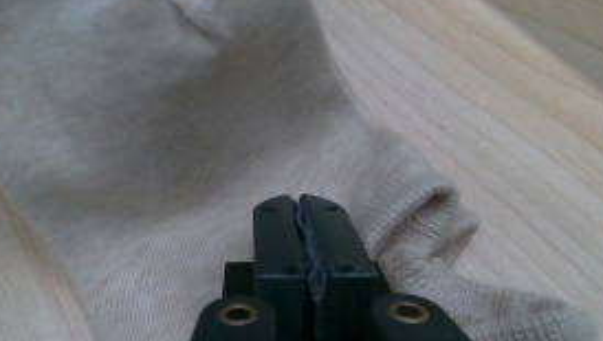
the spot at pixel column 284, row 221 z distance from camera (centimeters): 8.1
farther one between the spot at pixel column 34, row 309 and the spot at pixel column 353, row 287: spot at pixel column 34, row 309
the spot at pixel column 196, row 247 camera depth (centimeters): 10.5
